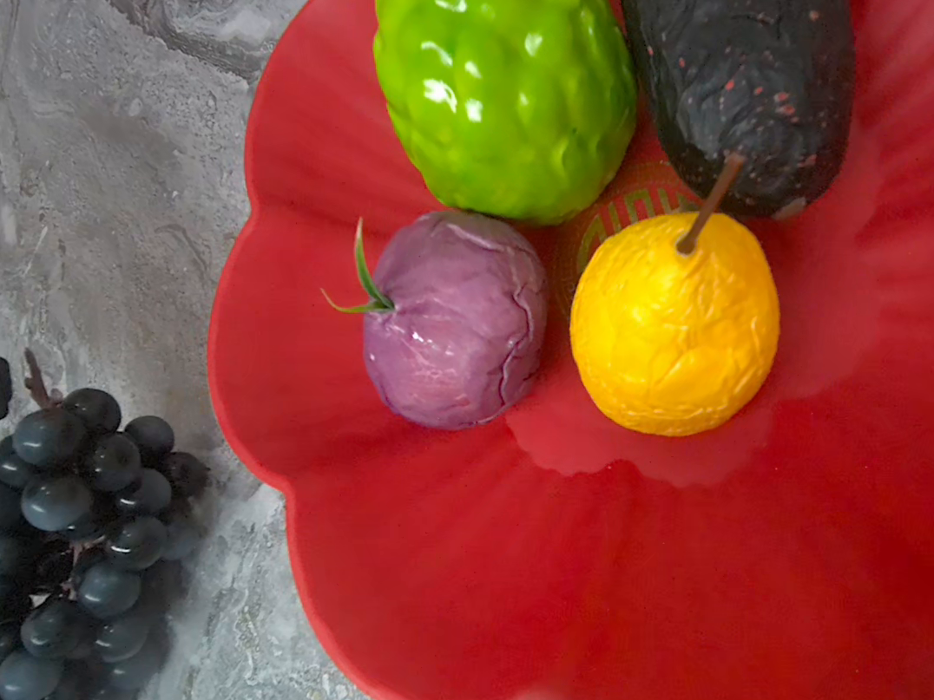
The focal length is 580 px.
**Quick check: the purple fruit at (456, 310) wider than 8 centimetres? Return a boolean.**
False

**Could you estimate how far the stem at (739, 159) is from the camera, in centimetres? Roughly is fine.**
12

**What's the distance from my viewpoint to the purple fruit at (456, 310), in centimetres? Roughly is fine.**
15

